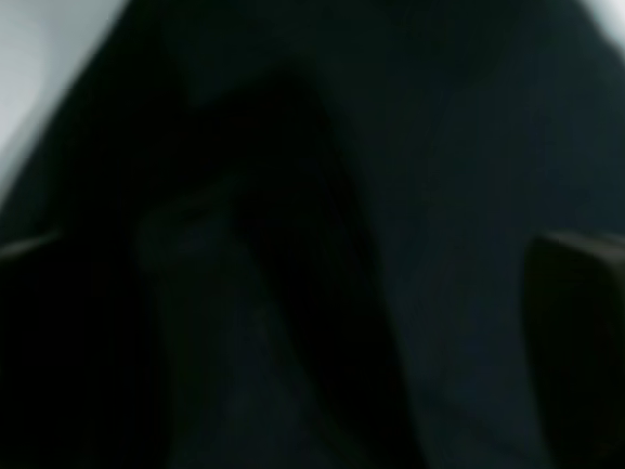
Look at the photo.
> I'd like the distance from the camera to pixel (x=189, y=416).
a) 0.033 m b) 0.157 m c) 0.072 m
b) 0.157 m
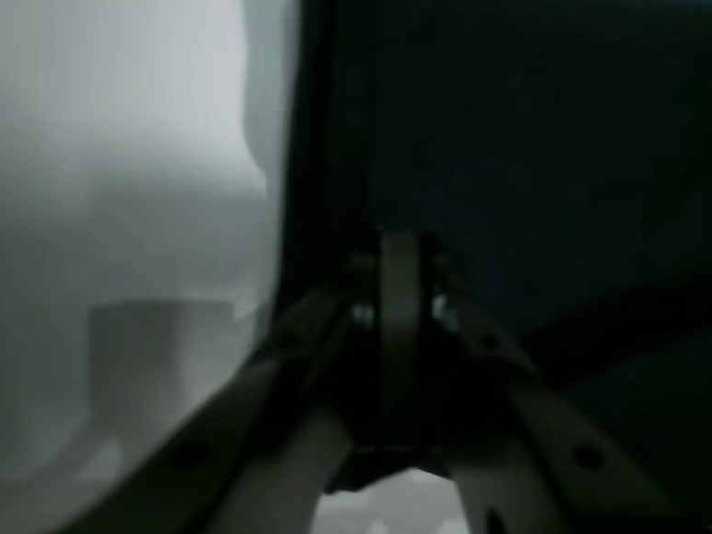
> I'd like the distance from the camera to pixel (x=690, y=67).
a) 1.041 m b) 0.150 m c) 0.546 m d) 0.287 m
b) 0.150 m
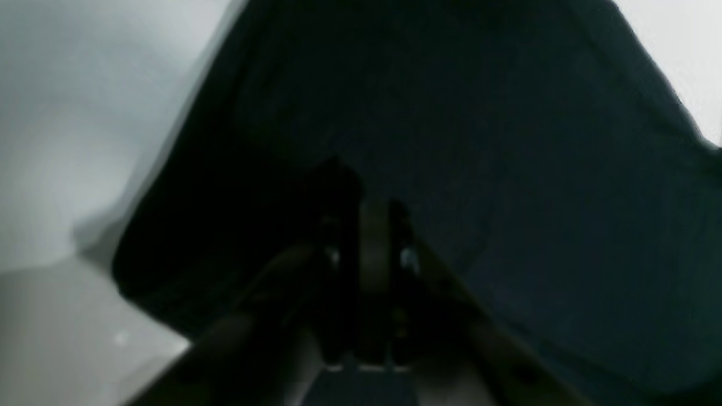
> I'd like the distance from the camera to pixel (x=54, y=196).
a) 0.141 m b) 0.074 m
a) 0.141 m
